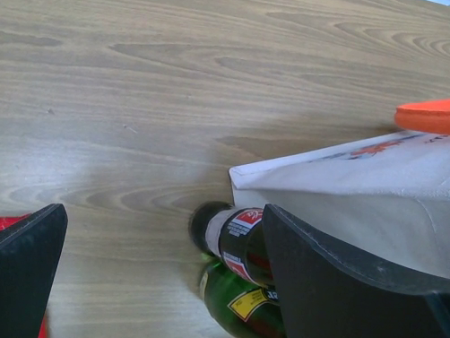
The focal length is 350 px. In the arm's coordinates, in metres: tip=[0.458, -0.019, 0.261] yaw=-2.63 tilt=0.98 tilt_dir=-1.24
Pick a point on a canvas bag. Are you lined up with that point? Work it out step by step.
Canvas bag: at (385, 193)
Spot straight below the gripper: (115, 203)
Error right in the image ≈ 0.133 m
Error up in the image ≈ 0.009 m
Image right, in the arm's axes = (cos(yaw), sin(yaw)) = (cos(-2.63), sin(-2.63)) = (-0.872, -0.490)
Image up, in the arm's axes = (-sin(yaw), cos(yaw)) = (0.490, -0.872)
Move = error right * image right + error up * image up = 0.133 * (-0.872, -0.490) + 0.009 * (0.490, -0.872) = (-0.112, -0.073) m
Goal = tip + move = (0.458, -0.019) + (-0.112, -0.073) = (0.346, -0.092) m
Length of the move = sqrt((-0.112)^2 + (-0.073)^2) = 0.134 m
Lined up (within 0.02 m)? 0.134 >= 0.02, so no
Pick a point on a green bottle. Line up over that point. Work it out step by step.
Green bottle: at (242, 307)
Spot straight below the gripper: (115, 203)
Error right in the image ≈ 0.098 m
Error up in the image ≈ -0.086 m
Image right, in the arm's axes = (cos(yaw), sin(yaw)) = (cos(-2.63), sin(-2.63)) = (-0.872, -0.490)
Image up, in the arm's axes = (-sin(yaw), cos(yaw)) = (0.490, -0.872)
Move = error right * image right + error up * image up = 0.098 * (-0.872, -0.490) + (-0.086) * (0.490, -0.872) = (-0.128, 0.027) m
Goal = tip + move = (0.458, -0.019) + (-0.128, 0.027) = (0.330, 0.008) m
Length of the move = sqrt((-0.128)^2 + 0.027^2) = 0.131 m
Lined up to begin with (within 0.02 m)? 0.131 >= 0.02, so no
